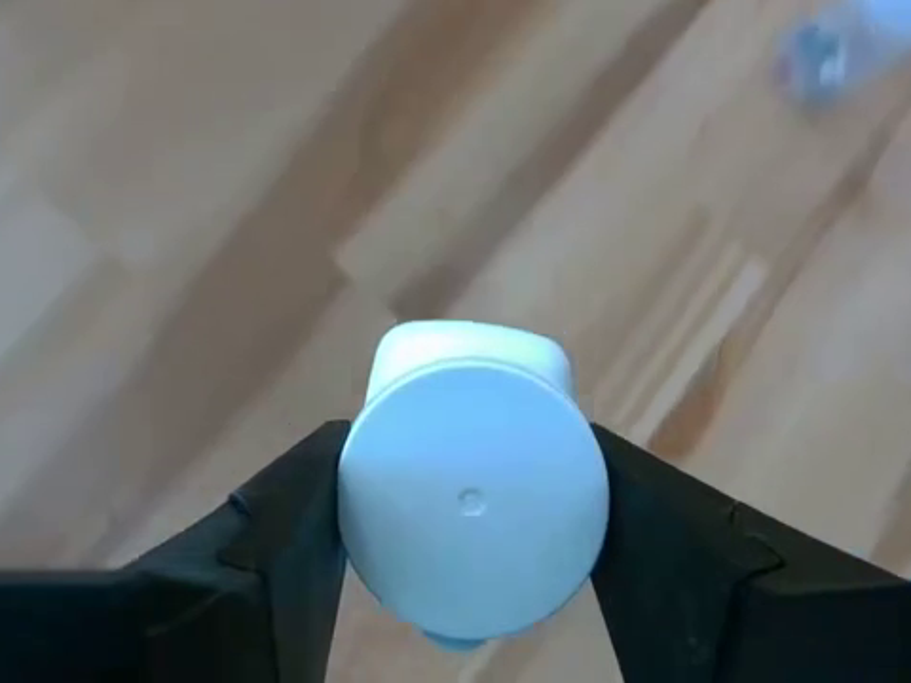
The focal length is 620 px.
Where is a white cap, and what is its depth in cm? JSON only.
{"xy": [473, 467], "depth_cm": 8.5}
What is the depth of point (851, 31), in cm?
21.7
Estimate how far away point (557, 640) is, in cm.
21.6
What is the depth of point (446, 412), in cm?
8.5
